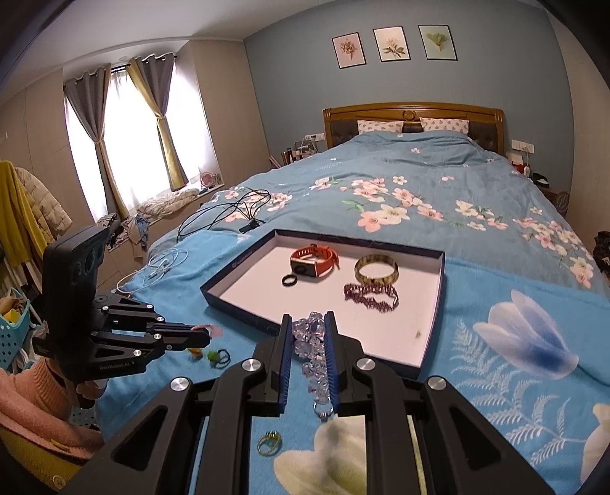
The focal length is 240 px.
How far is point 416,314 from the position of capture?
0.810 ft

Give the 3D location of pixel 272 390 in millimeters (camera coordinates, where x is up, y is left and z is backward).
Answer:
(-42, 11, -69)

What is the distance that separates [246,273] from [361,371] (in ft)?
1.083

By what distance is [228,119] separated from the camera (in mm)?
2230

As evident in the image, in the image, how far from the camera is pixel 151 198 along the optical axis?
2093 millimetres

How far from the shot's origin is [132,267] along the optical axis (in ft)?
5.657

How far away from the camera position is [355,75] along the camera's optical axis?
5.687 feet

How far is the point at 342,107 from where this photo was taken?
6.526 ft

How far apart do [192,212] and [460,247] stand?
92.78 inches

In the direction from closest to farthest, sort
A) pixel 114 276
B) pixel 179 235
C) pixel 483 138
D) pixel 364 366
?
pixel 364 366 → pixel 179 235 → pixel 483 138 → pixel 114 276

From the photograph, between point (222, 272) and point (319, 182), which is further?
point (319, 182)

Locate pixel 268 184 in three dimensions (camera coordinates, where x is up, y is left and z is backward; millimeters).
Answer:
(440, 212, -1238)

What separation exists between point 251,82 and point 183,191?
1687 mm

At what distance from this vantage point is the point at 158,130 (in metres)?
1.894

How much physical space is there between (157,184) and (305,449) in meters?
2.810

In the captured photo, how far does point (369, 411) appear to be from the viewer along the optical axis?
0.066 metres

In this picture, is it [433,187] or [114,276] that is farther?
[114,276]
